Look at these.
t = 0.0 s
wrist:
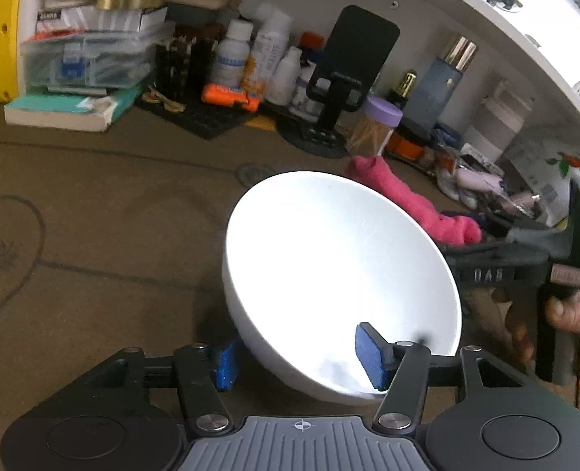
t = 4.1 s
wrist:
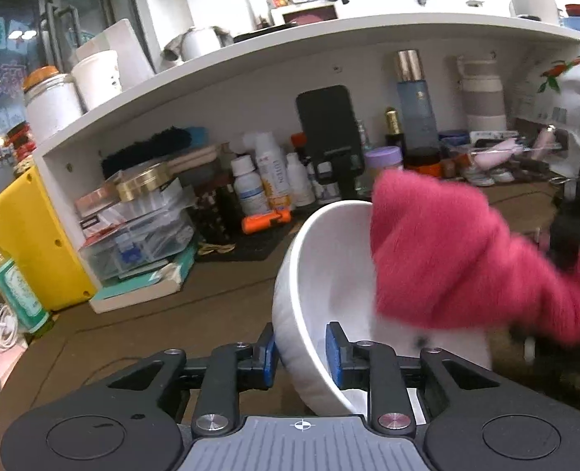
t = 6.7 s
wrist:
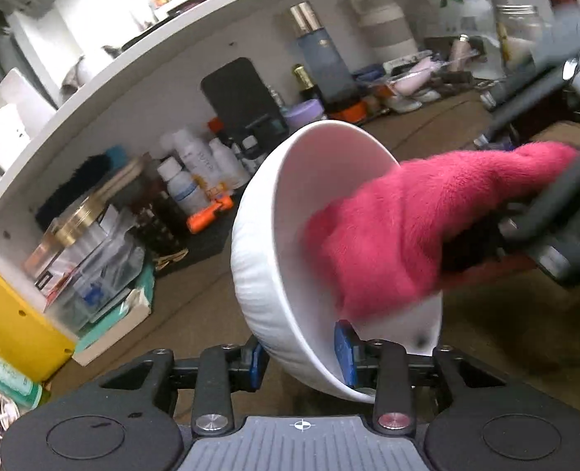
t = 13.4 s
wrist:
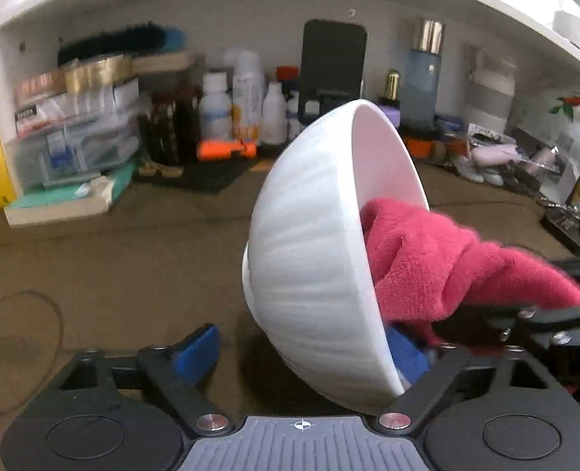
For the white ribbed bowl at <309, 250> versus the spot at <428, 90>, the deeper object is the spot at <428, 90>.
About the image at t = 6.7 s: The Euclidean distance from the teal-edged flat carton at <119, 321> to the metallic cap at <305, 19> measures 48.2 centimetres.
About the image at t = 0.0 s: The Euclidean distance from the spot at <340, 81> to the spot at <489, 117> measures 29.4 centimetres.
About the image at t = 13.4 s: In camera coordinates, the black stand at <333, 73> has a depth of 28.0 centimetres.
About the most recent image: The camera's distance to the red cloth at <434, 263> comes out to 11.1 centimetres.
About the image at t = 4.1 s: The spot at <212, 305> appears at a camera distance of 29.5 centimetres.
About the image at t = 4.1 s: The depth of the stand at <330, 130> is 35.1 centimetres.
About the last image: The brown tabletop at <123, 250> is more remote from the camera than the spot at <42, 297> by 4.6 centimetres.
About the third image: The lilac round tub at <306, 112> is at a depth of 34.2 centimetres.
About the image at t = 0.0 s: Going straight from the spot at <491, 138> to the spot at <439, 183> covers 16.3 centimetres.
